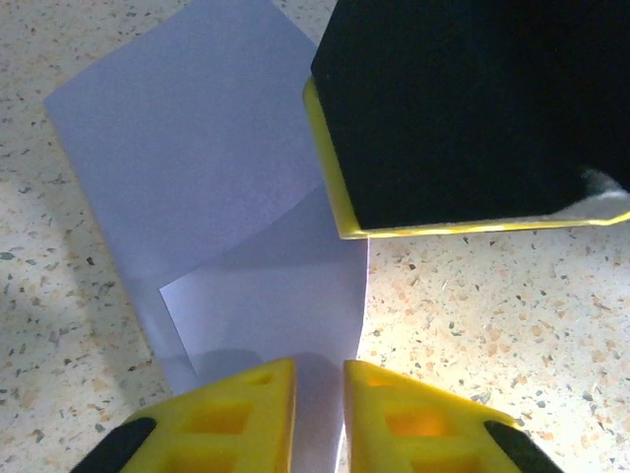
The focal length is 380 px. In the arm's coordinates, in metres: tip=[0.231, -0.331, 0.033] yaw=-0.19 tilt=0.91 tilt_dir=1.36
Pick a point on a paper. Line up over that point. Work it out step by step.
Paper: pixel (184, 133)
Spot straight below the gripper: (318, 382)
Offset right in the image ≈ -0.053 m
Offset up in the image ≈ 0.091 m
Image right, in the arm's axes = (cos(yaw), sin(yaw)) = (cos(-0.19), sin(-0.19)) = (0.982, -0.189)
Image up, in the arm's axes = (-sin(yaw), cos(yaw)) = (0.189, 0.982)
Move = offset right × image right + offset up × image up = -0.053 × (0.982, -0.189) + 0.091 × (0.189, 0.982) = (-0.035, 0.099) m
Goal = tip + move = (0.231, -0.331) + (-0.035, 0.099) = (0.196, -0.232) m
Distance to move = √((-0.035)² + 0.099²) = 0.105 m
Lined up to begin with (within 0.02 m)? 0.105 ≥ 0.02, so no
